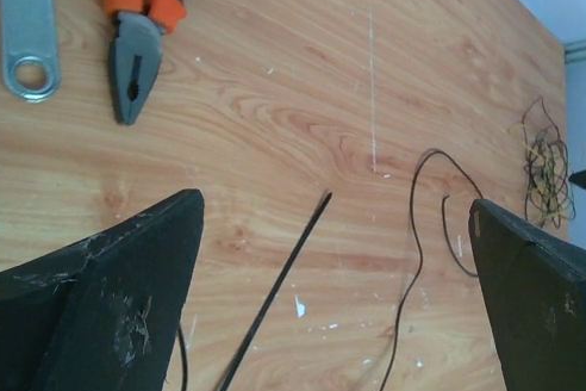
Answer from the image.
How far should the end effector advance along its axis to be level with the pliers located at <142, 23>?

Roughly 15.7 centimeters.

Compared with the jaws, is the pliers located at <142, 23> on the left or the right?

The answer is left.

